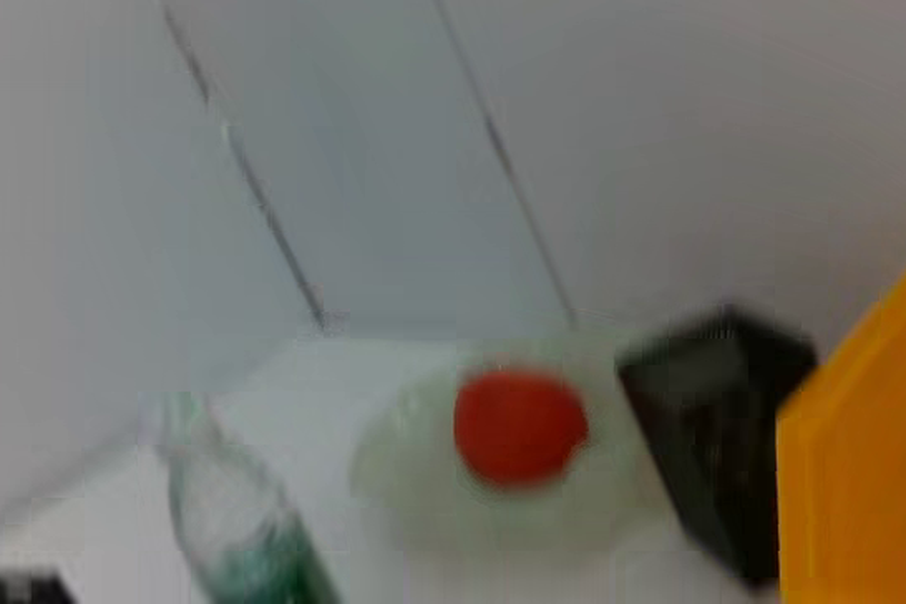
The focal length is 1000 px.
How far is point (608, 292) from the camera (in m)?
0.745
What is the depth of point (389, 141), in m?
0.850
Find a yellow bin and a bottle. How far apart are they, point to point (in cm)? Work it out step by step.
Yellow bin: at (868, 473), depth ≈ 40.4 cm
Bottle: at (229, 523), depth ≈ 48.7 cm
Offset in the image plane ≈ 27.4 cm
Depth offset = 48.7 - 40.4 = 8.3 cm
Straight-line distance = √(offset in the image plane² + depth offset²) = √(27.4² + 8.3²) = 28.6 cm
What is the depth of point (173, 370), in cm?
102.1
